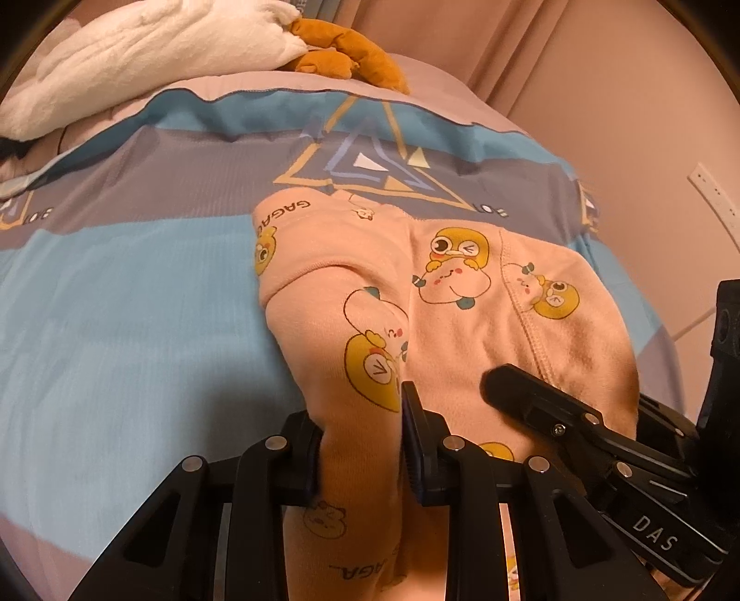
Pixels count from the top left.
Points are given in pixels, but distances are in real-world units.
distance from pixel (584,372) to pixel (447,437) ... 69 millimeters
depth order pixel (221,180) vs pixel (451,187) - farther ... Pixel (451,187)
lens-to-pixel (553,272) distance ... 127 millimeters
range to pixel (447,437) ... 78 millimeters
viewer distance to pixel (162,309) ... 144 millimeters
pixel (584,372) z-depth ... 92 millimeters
